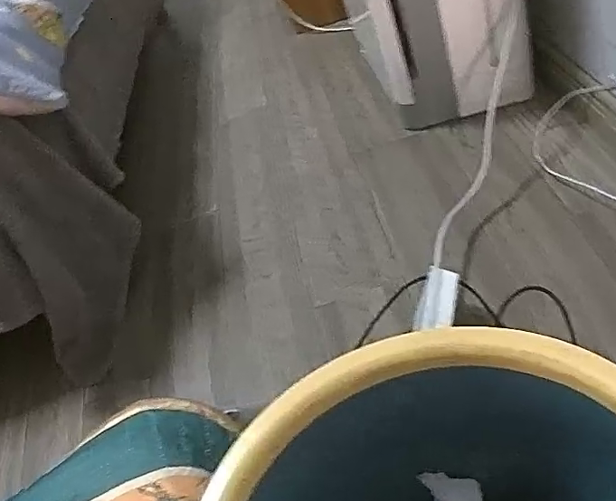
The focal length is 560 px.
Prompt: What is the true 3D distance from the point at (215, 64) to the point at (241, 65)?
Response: 10.6 cm

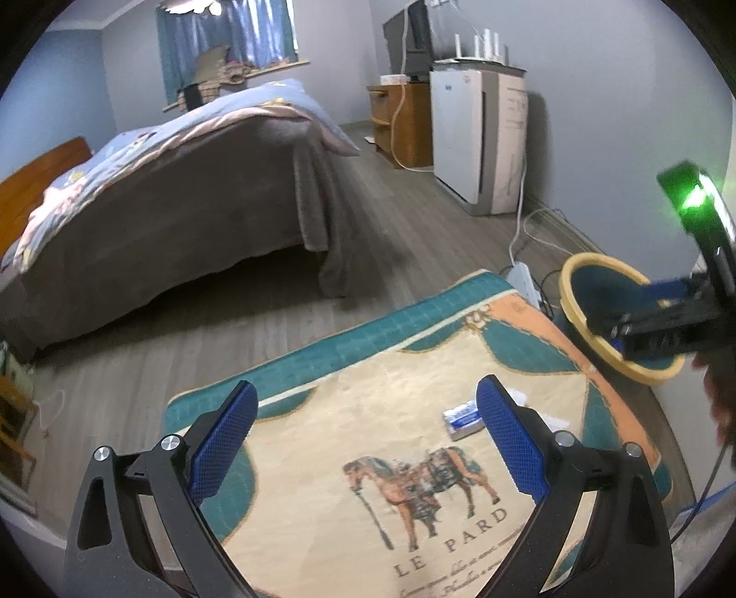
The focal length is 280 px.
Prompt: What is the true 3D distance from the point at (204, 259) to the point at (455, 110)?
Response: 97.1 cm

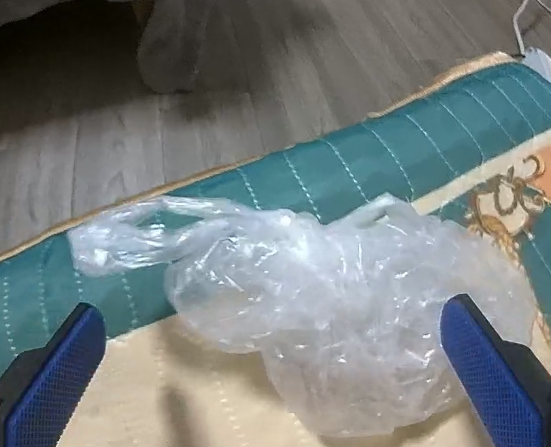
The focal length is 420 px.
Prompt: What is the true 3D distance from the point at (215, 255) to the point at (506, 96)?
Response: 16.1 cm

